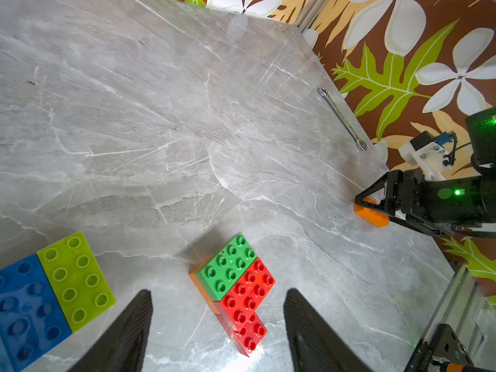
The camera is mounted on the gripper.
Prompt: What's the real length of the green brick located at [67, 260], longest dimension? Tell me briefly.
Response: close to 6.3 centimetres

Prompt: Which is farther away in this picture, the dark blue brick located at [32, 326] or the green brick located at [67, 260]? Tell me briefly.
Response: the green brick

